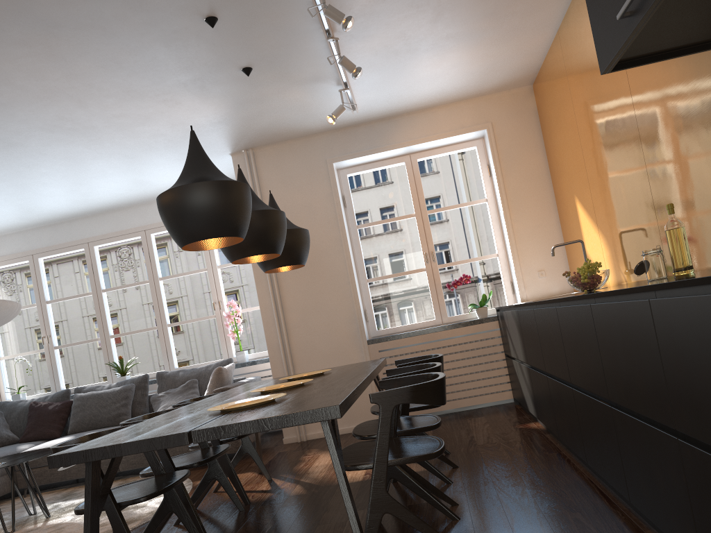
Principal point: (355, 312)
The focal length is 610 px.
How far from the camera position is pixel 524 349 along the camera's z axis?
4278 mm

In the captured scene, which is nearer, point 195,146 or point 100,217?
point 195,146

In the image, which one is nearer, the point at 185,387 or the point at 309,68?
the point at 309,68

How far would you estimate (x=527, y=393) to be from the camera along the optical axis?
4563mm

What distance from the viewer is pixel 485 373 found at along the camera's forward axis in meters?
5.54

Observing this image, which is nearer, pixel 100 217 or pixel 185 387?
pixel 185 387

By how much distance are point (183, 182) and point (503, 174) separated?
12.1 feet

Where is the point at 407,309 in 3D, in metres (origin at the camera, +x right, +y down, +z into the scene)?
(4.81, -0.32, 56.33)

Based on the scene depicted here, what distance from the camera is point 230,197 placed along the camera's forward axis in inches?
102

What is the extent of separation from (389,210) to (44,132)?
53370 mm

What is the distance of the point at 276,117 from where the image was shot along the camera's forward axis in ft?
16.8

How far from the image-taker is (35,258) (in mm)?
7060

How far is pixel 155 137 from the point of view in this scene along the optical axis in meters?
5.06

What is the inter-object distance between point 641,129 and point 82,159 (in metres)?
4.32

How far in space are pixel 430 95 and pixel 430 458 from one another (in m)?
3.81

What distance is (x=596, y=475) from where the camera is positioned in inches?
118

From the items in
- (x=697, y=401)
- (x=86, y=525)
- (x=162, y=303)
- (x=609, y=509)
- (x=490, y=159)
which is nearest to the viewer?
(x=697, y=401)

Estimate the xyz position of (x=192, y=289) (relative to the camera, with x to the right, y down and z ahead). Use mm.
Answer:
(-16473, -2389, 62121)

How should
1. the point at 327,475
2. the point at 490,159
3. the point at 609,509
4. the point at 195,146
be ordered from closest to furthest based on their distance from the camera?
the point at 609,509
the point at 195,146
the point at 327,475
the point at 490,159

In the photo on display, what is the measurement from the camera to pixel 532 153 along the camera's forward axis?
552 centimetres

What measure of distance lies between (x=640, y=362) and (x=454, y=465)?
192 centimetres

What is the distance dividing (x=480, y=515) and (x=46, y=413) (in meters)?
5.01

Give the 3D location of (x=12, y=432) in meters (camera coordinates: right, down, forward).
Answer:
(-3.48, 1.22, 6.22)
